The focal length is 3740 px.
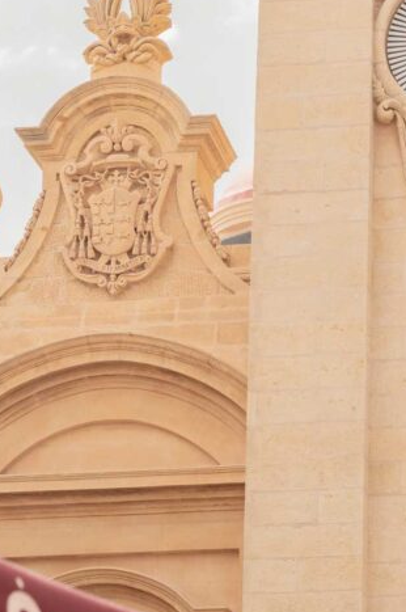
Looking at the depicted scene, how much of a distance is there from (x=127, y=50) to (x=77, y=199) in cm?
172

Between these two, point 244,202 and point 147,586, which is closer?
point 147,586

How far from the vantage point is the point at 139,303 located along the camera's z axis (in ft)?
107

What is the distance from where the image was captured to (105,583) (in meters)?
31.2

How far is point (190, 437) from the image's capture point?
3188 cm

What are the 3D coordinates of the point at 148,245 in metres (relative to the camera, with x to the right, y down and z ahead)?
(-0.47, -0.53, 32.66)

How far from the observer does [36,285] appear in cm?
3301

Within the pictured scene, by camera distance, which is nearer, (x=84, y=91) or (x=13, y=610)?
(x=13, y=610)

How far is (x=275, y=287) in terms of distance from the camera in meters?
27.2

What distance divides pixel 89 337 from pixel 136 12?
351 cm

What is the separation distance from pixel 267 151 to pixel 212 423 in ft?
14.9

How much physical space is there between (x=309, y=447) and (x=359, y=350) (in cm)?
82

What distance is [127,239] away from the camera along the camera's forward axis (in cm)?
3278

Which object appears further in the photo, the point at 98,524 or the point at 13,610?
the point at 98,524

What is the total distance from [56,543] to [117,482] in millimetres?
725

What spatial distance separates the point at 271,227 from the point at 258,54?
157 cm

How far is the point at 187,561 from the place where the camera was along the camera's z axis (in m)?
31.1

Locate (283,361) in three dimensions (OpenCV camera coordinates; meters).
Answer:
(0.58, 0.39, 26.88)

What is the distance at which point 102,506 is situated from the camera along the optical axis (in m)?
31.5

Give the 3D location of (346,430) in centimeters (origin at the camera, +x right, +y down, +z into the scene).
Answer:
(101, 88, 2643)

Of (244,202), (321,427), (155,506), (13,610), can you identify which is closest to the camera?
(13,610)

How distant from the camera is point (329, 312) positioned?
27.0 metres

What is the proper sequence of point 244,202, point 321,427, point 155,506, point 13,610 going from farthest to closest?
1. point 244,202
2. point 155,506
3. point 321,427
4. point 13,610
